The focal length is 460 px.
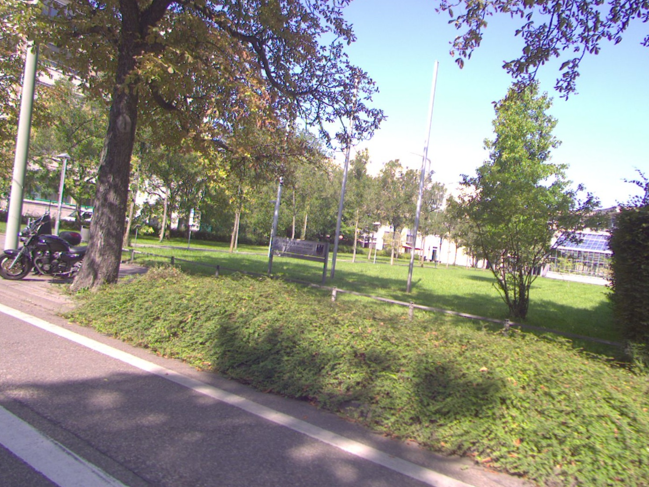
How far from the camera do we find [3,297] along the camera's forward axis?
911cm

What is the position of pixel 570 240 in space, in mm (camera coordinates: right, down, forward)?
(6363, -82, 11335)

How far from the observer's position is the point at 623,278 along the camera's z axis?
8.20 metres

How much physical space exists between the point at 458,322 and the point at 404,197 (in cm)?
3045

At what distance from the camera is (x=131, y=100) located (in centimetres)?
933

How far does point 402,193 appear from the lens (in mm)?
40487

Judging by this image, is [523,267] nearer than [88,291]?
No

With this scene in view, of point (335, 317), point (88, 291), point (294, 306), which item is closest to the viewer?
point (335, 317)

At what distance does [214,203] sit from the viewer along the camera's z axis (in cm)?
4088

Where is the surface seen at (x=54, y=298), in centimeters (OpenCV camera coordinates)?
(-472, 94, 877)

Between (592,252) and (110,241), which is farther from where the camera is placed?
(592,252)

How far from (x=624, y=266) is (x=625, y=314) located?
850 mm

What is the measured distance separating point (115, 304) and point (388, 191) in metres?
33.4

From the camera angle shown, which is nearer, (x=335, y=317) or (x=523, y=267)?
(x=335, y=317)

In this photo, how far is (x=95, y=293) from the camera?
905 cm

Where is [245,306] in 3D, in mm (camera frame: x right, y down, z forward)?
(-1011, 805, 6232)

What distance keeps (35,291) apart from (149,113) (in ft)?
16.2

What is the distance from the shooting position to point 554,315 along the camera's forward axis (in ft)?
45.1

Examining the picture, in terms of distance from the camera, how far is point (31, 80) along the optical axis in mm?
12239

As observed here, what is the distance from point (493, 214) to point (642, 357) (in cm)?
523

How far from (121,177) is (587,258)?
55571 mm

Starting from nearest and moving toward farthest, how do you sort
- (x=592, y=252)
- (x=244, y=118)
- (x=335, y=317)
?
(x=335, y=317) → (x=244, y=118) → (x=592, y=252)

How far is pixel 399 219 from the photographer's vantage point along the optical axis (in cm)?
3944
